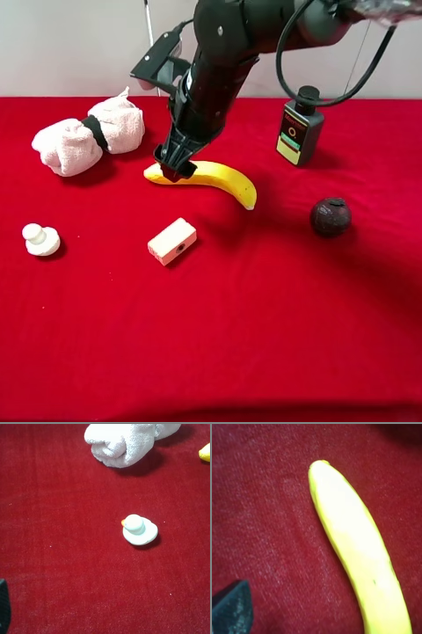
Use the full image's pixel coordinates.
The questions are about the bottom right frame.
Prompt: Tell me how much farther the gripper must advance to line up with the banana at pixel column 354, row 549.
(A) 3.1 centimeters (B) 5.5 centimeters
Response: (B)

